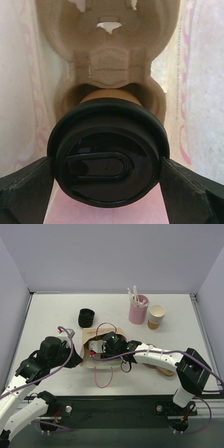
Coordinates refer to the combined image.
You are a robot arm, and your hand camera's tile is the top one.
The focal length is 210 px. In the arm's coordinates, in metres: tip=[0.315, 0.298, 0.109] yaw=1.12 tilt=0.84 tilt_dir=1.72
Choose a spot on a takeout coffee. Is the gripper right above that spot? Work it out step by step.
Takeout coffee: pixel (107, 159)
Going straight down, the gripper lands at: (102, 153)
Gap right in the picture ≈ -0.010 m, after correcting for the viewing angle (in raw pixels, the point is right of the landing spot)
Gap up in the picture ≈ 0.006 m, after correcting for the viewing angle (in raw pixels, the point is below the landing spot)
Picture right, in the arm's axes = (cos(yaw), sin(yaw)) = (cos(1.12), sin(1.12)) = (0.436, 0.900)
Picture up, in the arm's axes = (-sin(yaw), cos(yaw)) = (-0.900, 0.436)
Move = gap right × picture right + gap up × picture up = -0.010 × (0.436, 0.900) + 0.006 × (-0.900, 0.436) = (-0.010, -0.006) m
New position = tip + move = (0.315, 0.298) + (-0.010, -0.006) = (0.305, 0.292) m
Distance to move = √((-0.010)² + (-0.006)²) = 0.012 m
Lined up (within 0.02 m)? 0.012 < 0.02, so yes
